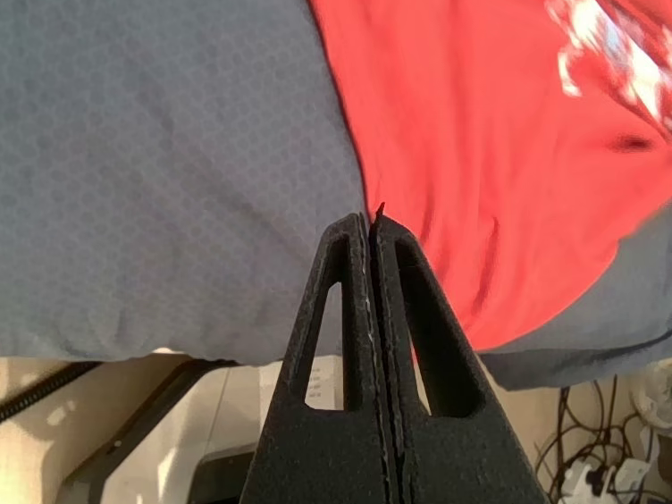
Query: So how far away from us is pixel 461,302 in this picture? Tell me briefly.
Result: About 15 inches from the camera.
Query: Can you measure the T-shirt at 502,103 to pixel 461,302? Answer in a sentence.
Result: It's about 5 inches.
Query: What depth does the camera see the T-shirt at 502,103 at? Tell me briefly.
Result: 15 inches from the camera.
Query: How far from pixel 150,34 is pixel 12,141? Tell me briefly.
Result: ~3 inches
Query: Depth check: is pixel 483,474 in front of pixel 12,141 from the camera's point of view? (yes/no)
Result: Yes.
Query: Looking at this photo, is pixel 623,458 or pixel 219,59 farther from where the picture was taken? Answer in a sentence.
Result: Pixel 623,458 sits farther back.
